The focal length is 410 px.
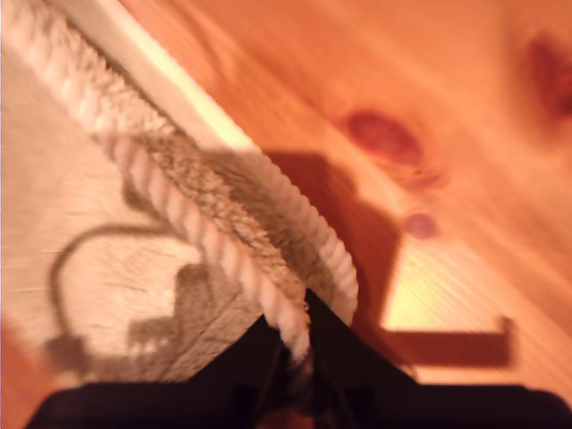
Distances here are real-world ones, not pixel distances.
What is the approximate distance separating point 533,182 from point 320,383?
13.2 centimetres

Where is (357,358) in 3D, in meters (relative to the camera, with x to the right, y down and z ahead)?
(0.014, 0.031, 0.087)

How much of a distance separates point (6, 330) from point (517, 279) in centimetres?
21.4

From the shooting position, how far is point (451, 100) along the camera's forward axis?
0.178 metres

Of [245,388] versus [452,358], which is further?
[452,358]

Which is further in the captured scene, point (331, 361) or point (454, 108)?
point (454, 108)

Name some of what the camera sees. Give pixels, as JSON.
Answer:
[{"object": "tea towel", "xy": [54, 206]}]

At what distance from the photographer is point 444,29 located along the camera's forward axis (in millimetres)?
182

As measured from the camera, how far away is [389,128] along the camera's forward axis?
178 mm

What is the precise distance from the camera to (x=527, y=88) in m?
0.177

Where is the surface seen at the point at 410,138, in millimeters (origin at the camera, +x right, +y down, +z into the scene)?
(52, -33, 177)

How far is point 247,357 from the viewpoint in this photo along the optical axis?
0.088 m

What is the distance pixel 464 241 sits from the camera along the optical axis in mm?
170

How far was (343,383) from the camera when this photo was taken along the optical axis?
7.8 centimetres

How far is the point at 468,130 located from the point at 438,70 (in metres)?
0.030

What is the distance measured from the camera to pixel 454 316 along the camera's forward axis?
6.53 inches

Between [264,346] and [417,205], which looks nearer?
[264,346]

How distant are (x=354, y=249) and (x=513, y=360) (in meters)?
0.076
